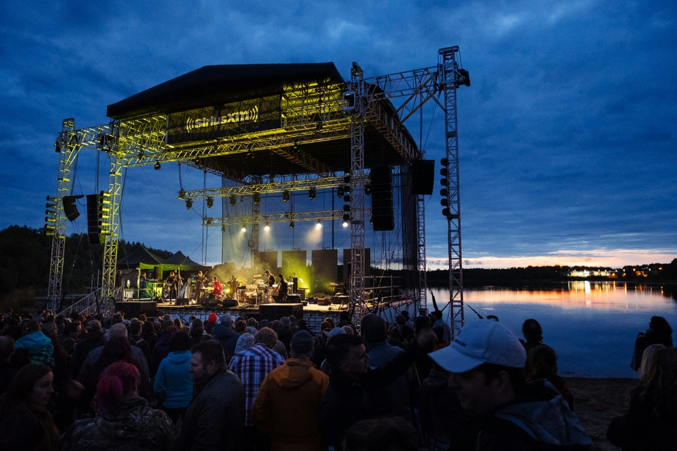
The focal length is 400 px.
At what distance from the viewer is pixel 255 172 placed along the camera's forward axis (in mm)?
24781

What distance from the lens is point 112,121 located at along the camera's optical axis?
659 inches

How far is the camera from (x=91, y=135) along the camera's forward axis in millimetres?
17656

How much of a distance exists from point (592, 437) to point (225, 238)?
22.2 m

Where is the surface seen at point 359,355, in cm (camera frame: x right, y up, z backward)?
(12, -73, -226)

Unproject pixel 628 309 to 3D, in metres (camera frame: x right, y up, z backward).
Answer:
(26.02, -7.50, -36.09)

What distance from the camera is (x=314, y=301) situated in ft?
60.7

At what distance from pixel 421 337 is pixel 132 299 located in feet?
69.5

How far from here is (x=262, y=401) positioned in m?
2.54

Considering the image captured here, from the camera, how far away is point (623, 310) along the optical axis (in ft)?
116

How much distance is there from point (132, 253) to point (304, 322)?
60.3 feet

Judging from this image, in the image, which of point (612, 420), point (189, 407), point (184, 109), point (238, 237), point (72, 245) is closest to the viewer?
point (612, 420)

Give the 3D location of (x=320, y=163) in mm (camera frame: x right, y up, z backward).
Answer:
(-1017, 3496, -22531)

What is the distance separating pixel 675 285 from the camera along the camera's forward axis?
254 ft

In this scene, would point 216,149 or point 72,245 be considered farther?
point 72,245

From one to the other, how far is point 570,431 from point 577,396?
8.84m

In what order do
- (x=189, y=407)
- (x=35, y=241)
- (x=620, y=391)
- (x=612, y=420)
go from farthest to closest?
(x=35, y=241), (x=620, y=391), (x=189, y=407), (x=612, y=420)

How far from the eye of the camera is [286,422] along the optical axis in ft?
8.13

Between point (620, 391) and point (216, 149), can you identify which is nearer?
point (620, 391)

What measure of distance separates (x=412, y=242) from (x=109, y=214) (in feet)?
51.0

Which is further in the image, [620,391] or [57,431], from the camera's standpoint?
[620,391]

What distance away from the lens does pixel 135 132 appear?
672 inches

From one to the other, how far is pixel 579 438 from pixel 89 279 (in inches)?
1979
